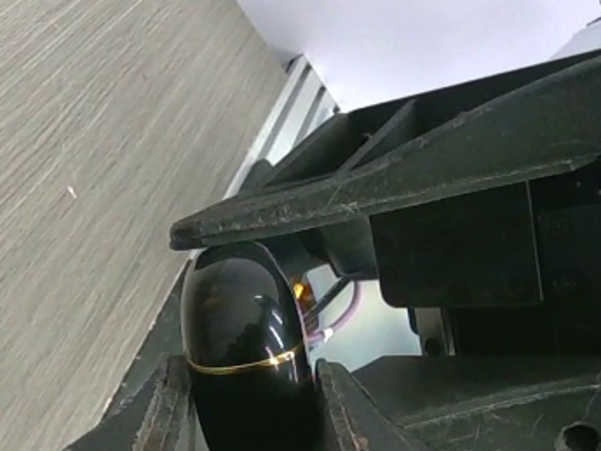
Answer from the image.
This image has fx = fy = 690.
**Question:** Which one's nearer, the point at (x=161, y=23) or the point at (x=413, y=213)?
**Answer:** the point at (x=413, y=213)

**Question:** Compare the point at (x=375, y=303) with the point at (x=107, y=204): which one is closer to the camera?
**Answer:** the point at (x=107, y=204)

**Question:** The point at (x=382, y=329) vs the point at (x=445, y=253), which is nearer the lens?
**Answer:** the point at (x=445, y=253)

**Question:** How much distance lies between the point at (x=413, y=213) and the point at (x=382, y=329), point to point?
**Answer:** around 21.4 inches

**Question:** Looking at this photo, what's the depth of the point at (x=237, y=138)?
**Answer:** around 24.3 inches

